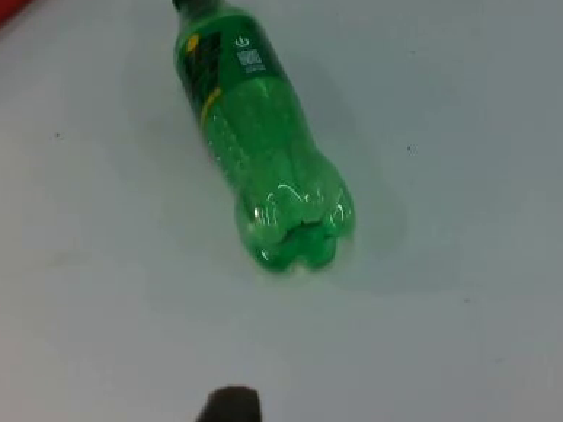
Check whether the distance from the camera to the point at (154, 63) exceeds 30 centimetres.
Yes

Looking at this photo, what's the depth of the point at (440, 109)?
54.2 centimetres

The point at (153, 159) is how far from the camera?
53.4 centimetres

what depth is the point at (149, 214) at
50.6 centimetres

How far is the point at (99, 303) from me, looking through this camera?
46.9 centimetres

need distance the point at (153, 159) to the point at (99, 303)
10.4 centimetres

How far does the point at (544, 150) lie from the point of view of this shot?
51.3 centimetres

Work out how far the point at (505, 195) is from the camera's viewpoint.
49.4 centimetres

